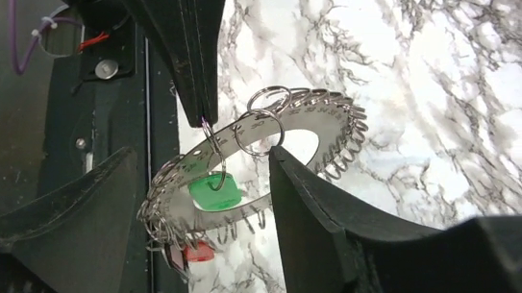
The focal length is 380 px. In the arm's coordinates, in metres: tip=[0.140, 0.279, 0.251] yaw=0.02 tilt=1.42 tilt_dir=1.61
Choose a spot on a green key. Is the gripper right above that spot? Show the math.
Green key: at (211, 200)
Where the gripper would land: (215, 190)
Offset right in the picture ≈ -0.004 m
Offset up in the picture ≈ -0.002 m
Picture right, in the arm's axes = (cos(yaw), sin(yaw)) = (cos(0.02), sin(0.02)) = (1.000, 0.020)
Picture up, in the arm's axes = (-sin(yaw), cos(yaw)) = (-0.020, 1.000)
Move = offset right · picture right + offset up · picture up = -0.004 · (1.000, 0.020) + (-0.002) · (-0.020, 1.000) = (-0.004, -0.002) m
Target = tip + move = (0.140, 0.279) + (-0.004, -0.002) = (0.136, 0.277) m
Distance to move = √((-0.004)² + (-0.002)²) = 0.004 m
Lined up (within 0.02 m)? 0.004 < 0.02, so yes
